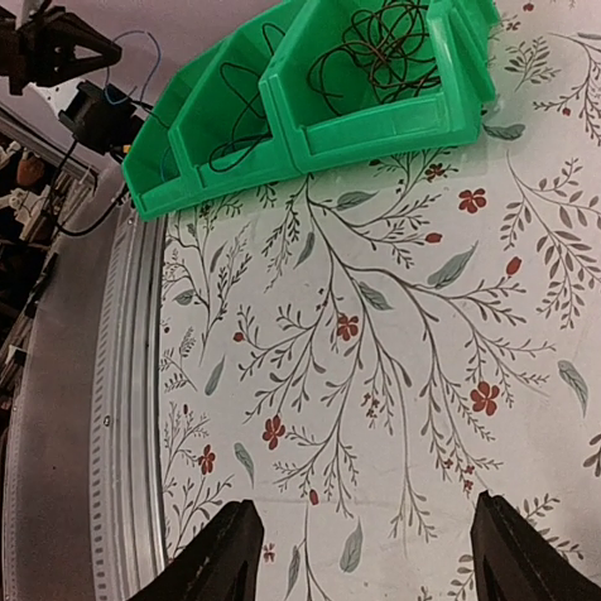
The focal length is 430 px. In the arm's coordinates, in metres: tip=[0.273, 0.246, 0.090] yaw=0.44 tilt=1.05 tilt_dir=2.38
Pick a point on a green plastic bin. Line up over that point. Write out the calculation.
Green plastic bin: pixel (208, 119)
Spot straight below the gripper: (476, 510)
Gap right in the image ~ -0.164 m
Gap up in the image ~ 0.300 m
Image right, in the arm's axes = (cos(yaw), sin(yaw)) = (cos(0.44), sin(0.44)) = (0.905, 0.426)
Image up, in the arm's axes = (-sin(yaw), cos(yaw)) = (-0.426, 0.905)
Move = gap right * image right + gap up * image up = -0.164 * (0.905, 0.426) + 0.300 * (-0.426, 0.905) = (-0.276, 0.202) m
Target = tip + move = (0.273, 0.246) + (-0.276, 0.202) = (-0.003, 0.448) m
Length of the move = sqrt((-0.276)**2 + 0.202**2) = 0.342 m
Lined up before the move (within 0.02 m)? 0.342 >= 0.02, so no
